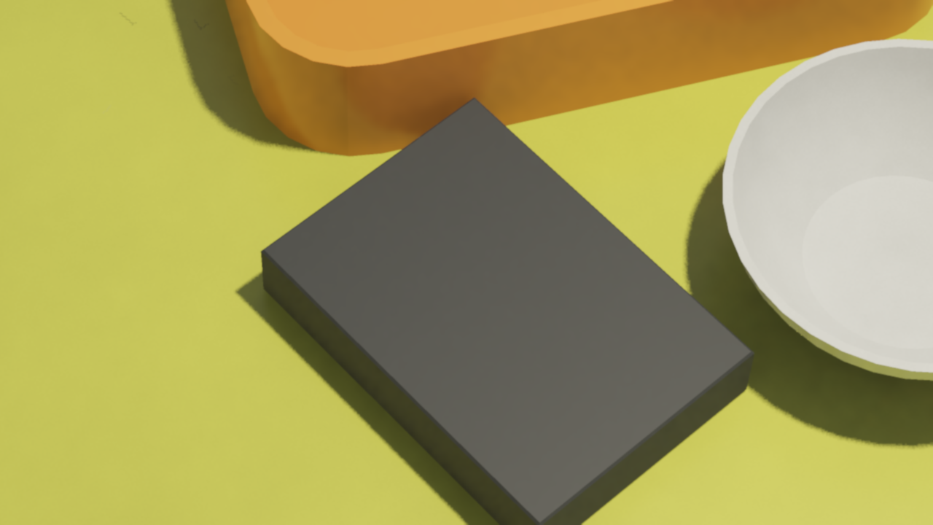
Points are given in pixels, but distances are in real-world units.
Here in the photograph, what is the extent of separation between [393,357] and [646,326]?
0.255 ft

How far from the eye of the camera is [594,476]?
79.7 centimetres

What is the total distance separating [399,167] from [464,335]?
0.212 feet

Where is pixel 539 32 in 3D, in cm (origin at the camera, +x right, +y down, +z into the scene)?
(2.3, -7.2, 85.4)

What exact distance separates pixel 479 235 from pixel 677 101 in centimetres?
9.9

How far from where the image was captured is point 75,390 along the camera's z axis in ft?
2.74

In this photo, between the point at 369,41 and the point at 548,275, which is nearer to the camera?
the point at 548,275

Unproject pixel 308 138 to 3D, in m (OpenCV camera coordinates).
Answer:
(-0.051, -0.040, 0.882)

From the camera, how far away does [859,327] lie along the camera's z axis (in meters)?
0.85

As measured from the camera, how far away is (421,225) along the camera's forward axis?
0.84 m

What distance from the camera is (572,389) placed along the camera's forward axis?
2.667ft

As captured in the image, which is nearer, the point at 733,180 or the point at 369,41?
the point at 733,180

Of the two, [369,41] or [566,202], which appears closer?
[566,202]

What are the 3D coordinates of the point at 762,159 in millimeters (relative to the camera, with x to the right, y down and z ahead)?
(93, -33, 859)

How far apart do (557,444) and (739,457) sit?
6.2cm

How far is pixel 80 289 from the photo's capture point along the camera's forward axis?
2.807 ft

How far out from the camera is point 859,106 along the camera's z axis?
0.88 metres

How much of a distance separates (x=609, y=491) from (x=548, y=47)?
0.15 metres

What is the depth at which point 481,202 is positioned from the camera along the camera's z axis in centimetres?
84.8

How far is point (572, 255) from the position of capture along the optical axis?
2.750 ft

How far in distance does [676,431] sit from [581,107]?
0.428 feet
